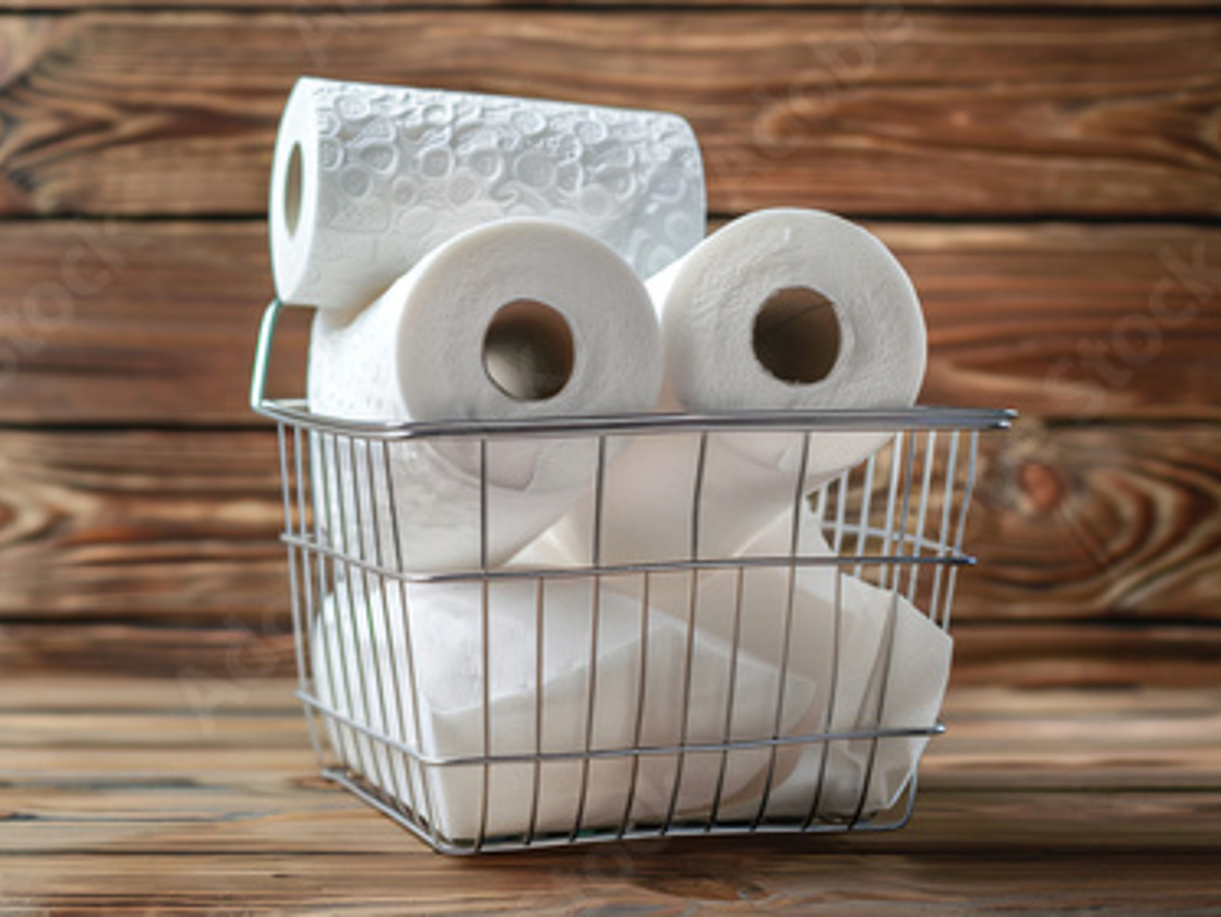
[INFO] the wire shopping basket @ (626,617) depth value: 39.6 in.
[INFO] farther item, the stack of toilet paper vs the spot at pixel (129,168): The spot at pixel (129,168).
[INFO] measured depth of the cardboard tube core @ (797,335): 39.5 in.
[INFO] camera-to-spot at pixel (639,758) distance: 39.7 in.
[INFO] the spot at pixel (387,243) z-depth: 40.9 in.
